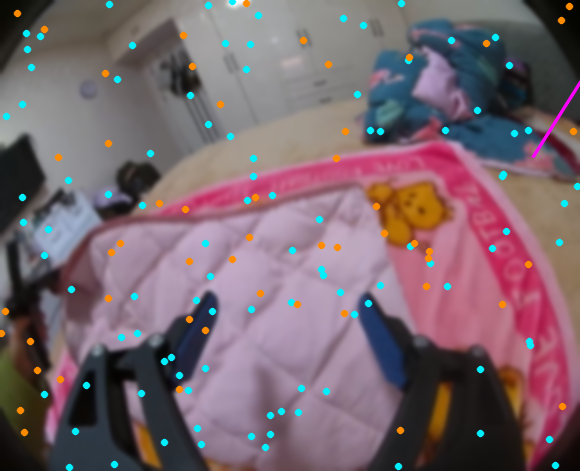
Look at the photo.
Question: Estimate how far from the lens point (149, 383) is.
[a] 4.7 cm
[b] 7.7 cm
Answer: a

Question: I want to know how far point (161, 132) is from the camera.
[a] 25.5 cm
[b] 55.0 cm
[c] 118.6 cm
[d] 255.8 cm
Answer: d

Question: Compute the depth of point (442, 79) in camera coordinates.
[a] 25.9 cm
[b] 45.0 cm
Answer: b

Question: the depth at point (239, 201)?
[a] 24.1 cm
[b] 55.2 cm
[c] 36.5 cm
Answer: b

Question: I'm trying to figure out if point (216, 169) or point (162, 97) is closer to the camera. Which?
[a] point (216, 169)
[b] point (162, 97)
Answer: a

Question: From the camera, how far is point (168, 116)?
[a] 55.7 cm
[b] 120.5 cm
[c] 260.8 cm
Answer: c

